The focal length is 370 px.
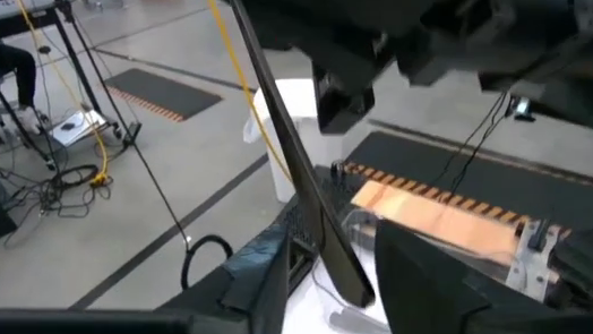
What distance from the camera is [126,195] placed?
2.224 meters

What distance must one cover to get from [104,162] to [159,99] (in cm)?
99.7

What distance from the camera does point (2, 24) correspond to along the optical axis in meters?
2.120

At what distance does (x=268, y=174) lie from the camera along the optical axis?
2264 mm

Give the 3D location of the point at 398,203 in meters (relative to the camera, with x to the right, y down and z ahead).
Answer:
(0.207, 0.073, 0.740)

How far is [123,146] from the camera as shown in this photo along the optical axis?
2.669 meters

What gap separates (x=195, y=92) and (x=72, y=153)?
116.1 centimetres

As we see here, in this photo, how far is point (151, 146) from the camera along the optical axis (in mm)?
2648

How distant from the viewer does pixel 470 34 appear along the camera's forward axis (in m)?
0.138

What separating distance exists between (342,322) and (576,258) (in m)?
0.318

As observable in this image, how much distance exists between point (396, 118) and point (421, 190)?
0.864 m

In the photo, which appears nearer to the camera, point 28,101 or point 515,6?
point 515,6

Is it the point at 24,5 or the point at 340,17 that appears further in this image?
the point at 24,5

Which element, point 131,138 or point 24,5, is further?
point 131,138

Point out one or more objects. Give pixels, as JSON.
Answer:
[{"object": "long black utensil", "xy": [299, 186]}]

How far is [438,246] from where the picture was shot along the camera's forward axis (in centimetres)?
63.3

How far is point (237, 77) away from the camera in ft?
11.585

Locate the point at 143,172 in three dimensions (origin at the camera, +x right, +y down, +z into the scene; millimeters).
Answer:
(-1010, 38, 2412)
